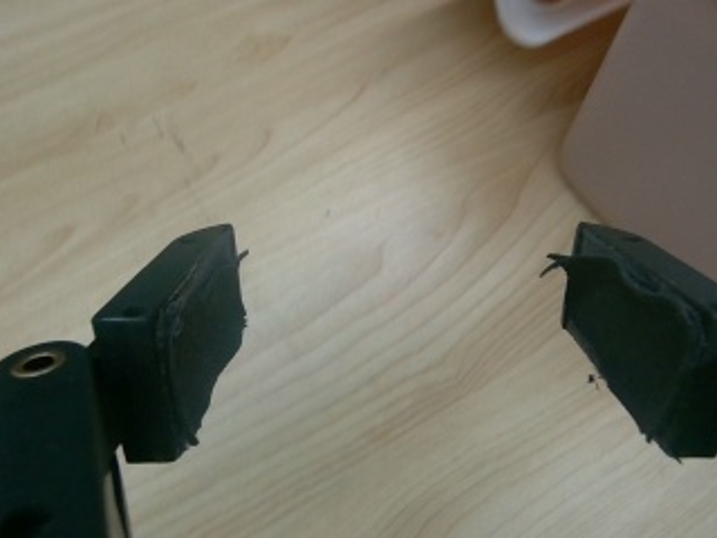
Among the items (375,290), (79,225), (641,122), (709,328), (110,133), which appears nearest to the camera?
(709,328)

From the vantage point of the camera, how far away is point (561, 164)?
25.3cm

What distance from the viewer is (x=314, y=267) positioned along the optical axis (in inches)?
9.60

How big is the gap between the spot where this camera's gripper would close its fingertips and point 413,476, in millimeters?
133

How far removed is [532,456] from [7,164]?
313mm

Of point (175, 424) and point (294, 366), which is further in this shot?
point (294, 366)

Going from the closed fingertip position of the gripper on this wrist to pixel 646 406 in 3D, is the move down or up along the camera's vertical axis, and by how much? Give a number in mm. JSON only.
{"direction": "down", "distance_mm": 28}

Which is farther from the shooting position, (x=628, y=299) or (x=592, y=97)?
(x=592, y=97)

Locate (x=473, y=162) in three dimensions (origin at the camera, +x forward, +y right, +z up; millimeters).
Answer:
(267, 64, 59)

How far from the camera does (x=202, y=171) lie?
0.27 meters

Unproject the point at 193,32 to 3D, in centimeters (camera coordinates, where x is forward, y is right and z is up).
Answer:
(31.6, -10.6, 15.3)

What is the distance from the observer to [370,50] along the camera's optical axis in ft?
1.00

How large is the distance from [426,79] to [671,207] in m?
0.16

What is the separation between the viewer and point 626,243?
3.66 inches

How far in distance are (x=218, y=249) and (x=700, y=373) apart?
0.278ft

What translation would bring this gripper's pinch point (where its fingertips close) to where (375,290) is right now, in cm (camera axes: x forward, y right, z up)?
(13.0, 0.1, -1.5)

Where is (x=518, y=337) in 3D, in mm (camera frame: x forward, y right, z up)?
(226, 75, -32)

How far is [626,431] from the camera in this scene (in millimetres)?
207

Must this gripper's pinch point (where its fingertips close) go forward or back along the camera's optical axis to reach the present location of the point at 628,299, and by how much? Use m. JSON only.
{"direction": "back", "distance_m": 0.022}

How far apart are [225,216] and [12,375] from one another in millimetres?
197

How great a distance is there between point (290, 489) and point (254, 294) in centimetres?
9.0

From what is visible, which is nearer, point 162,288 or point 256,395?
point 162,288

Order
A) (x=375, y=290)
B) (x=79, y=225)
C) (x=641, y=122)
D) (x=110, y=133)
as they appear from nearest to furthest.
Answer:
(x=641, y=122)
(x=375, y=290)
(x=79, y=225)
(x=110, y=133)

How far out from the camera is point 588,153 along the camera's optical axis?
0.23 meters

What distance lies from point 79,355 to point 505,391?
0.603ft

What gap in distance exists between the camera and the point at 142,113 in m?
0.29

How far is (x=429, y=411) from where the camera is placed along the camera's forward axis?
0.21m
